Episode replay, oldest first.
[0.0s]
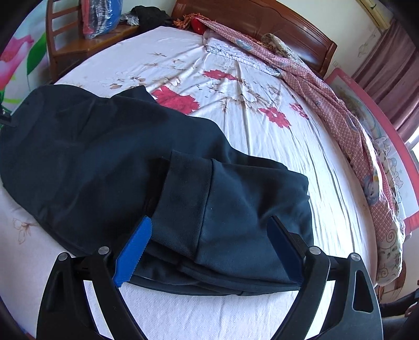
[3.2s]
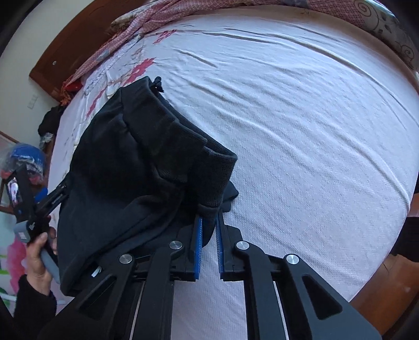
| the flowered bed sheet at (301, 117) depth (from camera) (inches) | 5.8 |
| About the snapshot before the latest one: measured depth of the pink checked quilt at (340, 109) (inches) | 22.0 |
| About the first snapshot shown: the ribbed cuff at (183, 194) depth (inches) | 6.0 |
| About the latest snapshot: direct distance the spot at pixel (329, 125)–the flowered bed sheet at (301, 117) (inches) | 1.3 |
